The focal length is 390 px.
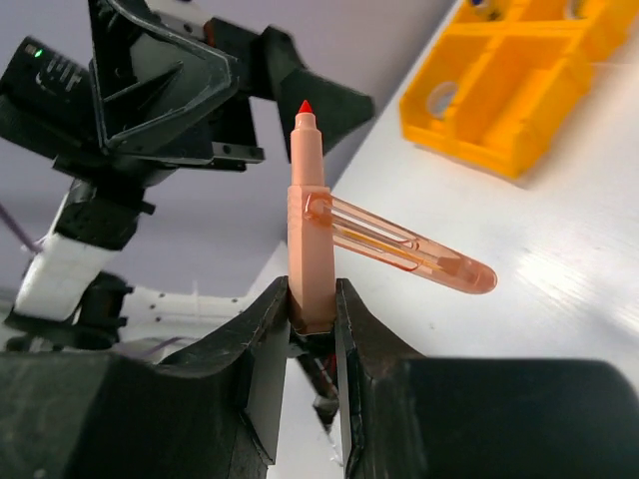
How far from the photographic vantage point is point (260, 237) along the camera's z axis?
0.864 m

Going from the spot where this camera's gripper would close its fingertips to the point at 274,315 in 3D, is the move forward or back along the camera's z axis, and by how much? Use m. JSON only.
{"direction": "back", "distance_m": 0.043}

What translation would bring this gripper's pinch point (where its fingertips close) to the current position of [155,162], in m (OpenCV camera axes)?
(-0.120, -0.073, 0.134)

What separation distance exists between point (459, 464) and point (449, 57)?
71.8cm

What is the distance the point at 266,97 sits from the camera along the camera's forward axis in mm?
273

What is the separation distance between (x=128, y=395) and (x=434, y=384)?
26 mm

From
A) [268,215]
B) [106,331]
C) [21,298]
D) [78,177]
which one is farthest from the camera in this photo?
[268,215]

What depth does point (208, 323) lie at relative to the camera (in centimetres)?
53.8

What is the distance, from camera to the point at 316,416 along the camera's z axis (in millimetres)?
51

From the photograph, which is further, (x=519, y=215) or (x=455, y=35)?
(x=455, y=35)

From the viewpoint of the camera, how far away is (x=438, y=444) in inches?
1.16

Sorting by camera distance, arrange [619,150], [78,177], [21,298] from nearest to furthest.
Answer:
[78,177]
[21,298]
[619,150]

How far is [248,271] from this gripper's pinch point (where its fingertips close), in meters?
0.765

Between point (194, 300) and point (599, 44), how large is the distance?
61.6cm

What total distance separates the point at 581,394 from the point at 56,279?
0.474 metres

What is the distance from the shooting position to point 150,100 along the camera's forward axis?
19.5cm

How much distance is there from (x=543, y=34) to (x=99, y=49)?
51.2cm

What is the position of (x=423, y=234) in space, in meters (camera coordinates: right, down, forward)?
(0.150, -0.004, 0.617)

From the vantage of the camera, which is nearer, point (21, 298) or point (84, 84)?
point (84, 84)

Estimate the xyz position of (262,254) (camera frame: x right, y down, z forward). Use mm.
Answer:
(-149, 41, 888)

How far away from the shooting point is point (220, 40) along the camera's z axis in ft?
0.832

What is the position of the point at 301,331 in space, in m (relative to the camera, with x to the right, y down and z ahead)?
(-0.007, 0.025, 0.104)

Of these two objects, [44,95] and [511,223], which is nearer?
[44,95]

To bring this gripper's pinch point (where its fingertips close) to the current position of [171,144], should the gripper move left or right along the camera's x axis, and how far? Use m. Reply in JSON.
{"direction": "left", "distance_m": 0.080}

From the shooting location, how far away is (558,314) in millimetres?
434

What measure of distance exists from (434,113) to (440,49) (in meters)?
0.107

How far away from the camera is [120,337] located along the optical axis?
496mm
